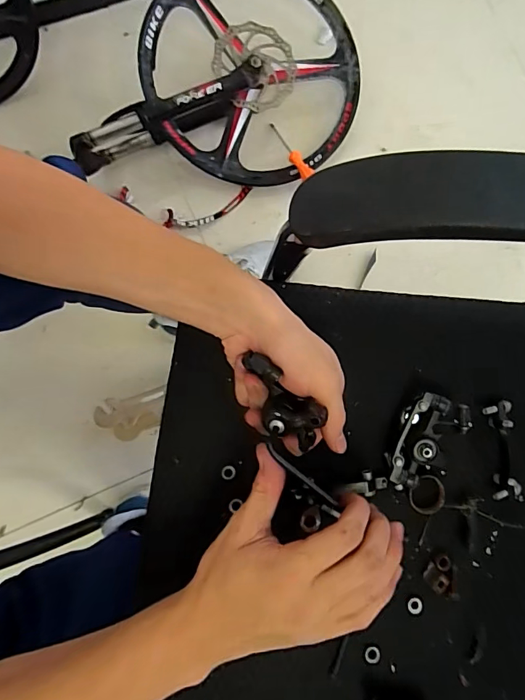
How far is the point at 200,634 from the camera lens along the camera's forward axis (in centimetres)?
29.5

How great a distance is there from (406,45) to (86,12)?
72.7 cm

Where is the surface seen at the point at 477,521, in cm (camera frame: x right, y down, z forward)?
(19.5, 15.1, 38.0)

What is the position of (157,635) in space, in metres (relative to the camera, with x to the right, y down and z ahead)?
(-0.059, 0.172, 0.300)

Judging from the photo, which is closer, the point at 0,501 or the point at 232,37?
the point at 232,37

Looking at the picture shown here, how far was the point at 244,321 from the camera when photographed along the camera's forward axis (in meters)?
0.31

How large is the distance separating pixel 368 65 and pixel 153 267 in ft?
3.60

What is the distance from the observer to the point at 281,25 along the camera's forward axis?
867 millimetres

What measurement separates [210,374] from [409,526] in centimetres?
22.1

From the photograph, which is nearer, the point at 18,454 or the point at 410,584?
the point at 410,584

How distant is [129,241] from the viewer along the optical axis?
30.4 cm

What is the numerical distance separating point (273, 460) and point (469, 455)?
0.677 ft

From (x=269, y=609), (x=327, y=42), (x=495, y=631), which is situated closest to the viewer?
(x=269, y=609)

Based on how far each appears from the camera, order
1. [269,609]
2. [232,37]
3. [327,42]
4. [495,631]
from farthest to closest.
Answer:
1. [327,42]
2. [232,37]
3. [495,631]
4. [269,609]

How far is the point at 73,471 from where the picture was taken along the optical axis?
2.870 ft

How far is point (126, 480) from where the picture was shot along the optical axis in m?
0.86

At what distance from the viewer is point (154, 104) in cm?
75.5

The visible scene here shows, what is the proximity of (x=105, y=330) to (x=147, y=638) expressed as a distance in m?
0.65

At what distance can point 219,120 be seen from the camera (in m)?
0.88

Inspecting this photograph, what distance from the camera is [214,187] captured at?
0.90m

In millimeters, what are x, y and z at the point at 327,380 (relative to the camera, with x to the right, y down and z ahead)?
(48, 20, 301)

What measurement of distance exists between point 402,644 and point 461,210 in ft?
1.20

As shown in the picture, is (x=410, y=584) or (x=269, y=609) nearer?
(x=269, y=609)
